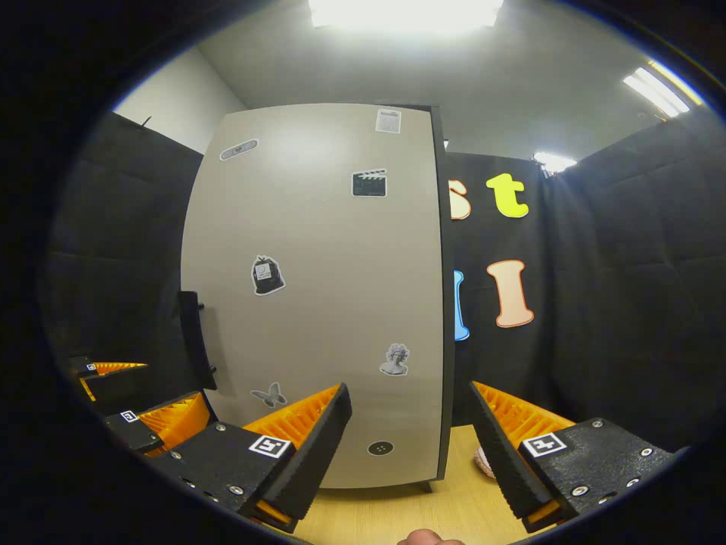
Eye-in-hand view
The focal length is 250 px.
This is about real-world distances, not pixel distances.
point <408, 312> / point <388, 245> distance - 0.09 metres
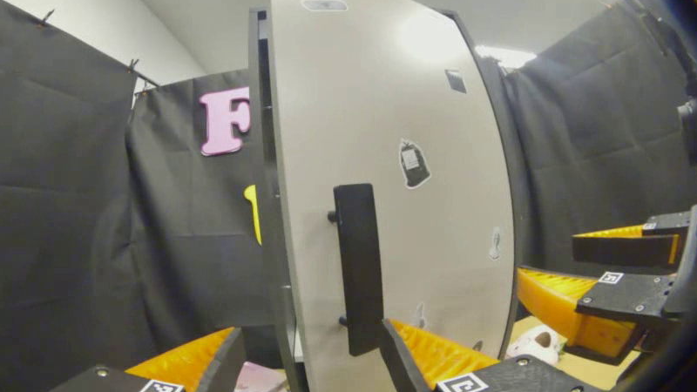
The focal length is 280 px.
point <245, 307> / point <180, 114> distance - 0.97 metres
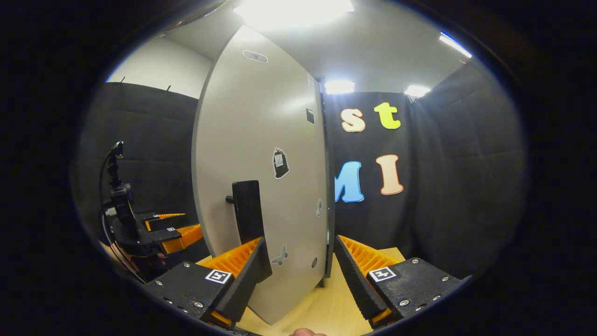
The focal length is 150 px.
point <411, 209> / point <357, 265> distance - 1.07 metres
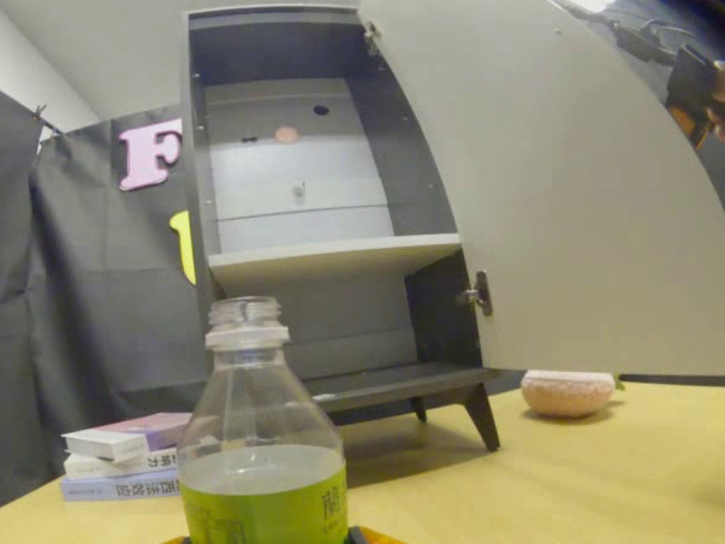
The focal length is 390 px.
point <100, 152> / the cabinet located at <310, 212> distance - 0.98 metres
